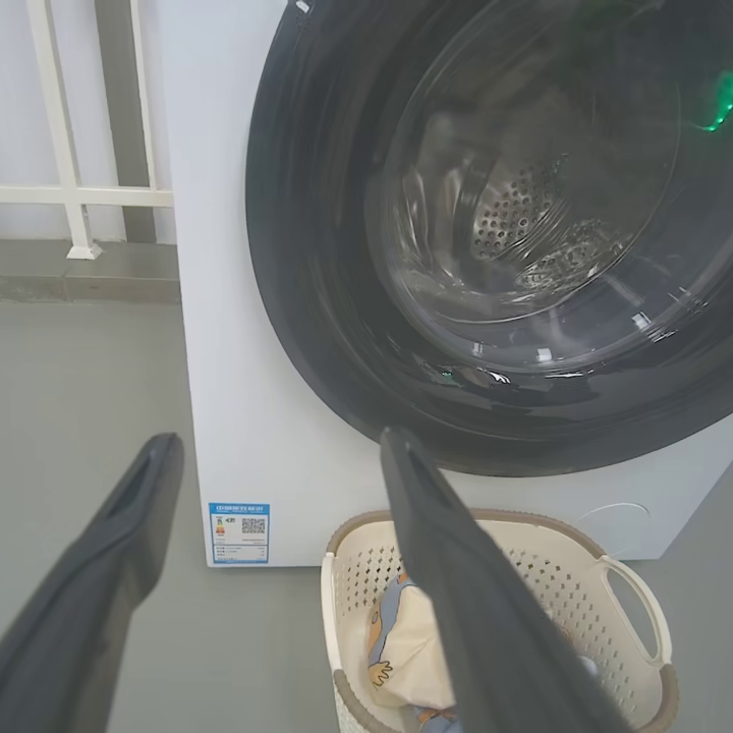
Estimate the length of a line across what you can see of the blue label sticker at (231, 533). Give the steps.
Actual size: about 6.1 cm
Edges: (211, 533), (269, 533)
Apparent size = 269 - 211 = 58 px
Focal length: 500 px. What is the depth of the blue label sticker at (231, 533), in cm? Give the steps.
Distance from the camera = focal length * actual size / apparent size = 500 * 6.1 / 58 = 52.6 cm
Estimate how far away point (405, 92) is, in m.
0.33
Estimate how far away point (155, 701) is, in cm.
46.6
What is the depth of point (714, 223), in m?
0.40
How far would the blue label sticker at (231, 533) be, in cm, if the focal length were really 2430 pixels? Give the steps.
Distance from the camera = focal length * actual size / apparent size = 2430 * 6.1 / 58 = 255.6 cm
